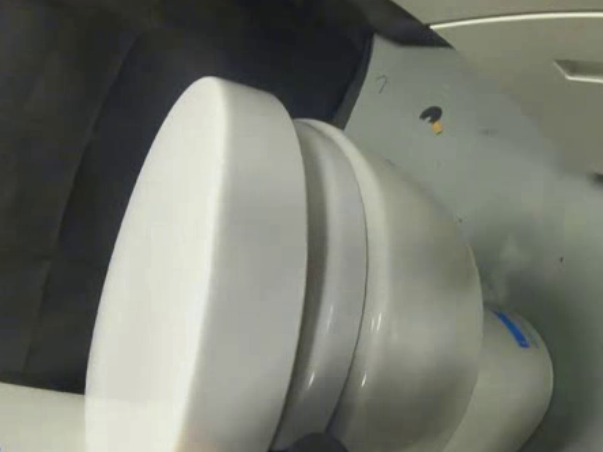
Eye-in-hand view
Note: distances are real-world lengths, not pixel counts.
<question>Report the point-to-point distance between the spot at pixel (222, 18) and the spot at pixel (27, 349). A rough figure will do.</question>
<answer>1053 mm</answer>
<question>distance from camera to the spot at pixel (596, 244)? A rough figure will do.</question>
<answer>470 mm</answer>
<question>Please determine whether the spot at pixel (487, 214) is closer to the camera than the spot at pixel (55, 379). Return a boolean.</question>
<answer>True</answer>
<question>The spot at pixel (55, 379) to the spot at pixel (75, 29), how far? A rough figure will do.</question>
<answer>1015 mm</answer>
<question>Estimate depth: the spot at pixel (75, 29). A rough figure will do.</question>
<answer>811 mm</answer>
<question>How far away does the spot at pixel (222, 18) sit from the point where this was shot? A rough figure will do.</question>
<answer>927 mm</answer>
